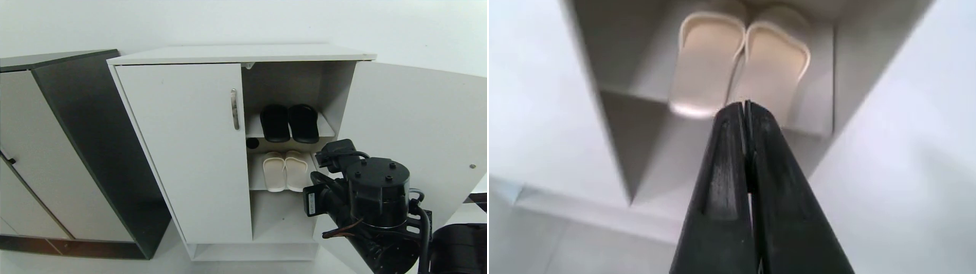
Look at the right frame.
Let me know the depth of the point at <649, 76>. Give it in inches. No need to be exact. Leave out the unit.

19

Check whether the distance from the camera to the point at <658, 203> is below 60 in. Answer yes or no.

yes

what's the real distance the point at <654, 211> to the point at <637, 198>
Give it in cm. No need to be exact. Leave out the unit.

4

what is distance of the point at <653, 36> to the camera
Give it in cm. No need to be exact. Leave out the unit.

52

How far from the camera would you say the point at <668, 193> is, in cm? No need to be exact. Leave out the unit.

65

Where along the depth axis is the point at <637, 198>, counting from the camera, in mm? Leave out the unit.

644

